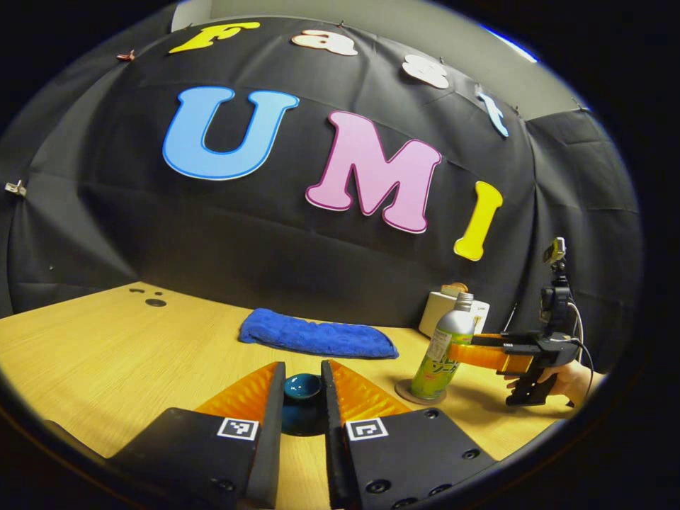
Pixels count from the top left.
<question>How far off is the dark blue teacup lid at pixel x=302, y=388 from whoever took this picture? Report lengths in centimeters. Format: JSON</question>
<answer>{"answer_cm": 11.1}</answer>
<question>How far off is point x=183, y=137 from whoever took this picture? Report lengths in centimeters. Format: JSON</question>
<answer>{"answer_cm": 39.1}</answer>
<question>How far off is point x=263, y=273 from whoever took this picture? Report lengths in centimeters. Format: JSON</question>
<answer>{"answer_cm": 54.0}</answer>
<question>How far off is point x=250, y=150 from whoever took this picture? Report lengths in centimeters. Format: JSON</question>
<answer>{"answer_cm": 46.3}</answer>
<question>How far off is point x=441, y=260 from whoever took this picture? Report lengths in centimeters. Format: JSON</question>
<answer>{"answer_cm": 64.8}</answer>
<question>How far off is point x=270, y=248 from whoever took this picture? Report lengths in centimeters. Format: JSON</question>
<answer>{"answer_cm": 53.0}</answer>
